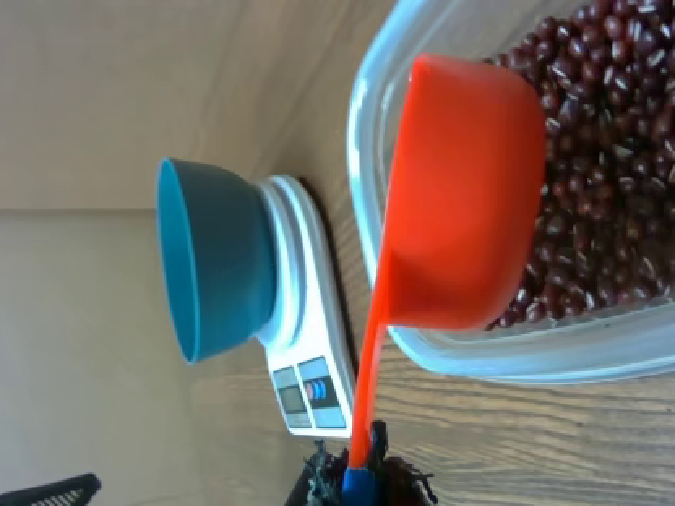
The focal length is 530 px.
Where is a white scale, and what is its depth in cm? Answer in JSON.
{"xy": [300, 338], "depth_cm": 41.7}
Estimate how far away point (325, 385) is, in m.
0.394
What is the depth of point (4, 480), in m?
0.968
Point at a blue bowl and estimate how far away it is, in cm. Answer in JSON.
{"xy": [213, 226], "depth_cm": 36.3}
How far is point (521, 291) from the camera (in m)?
0.175
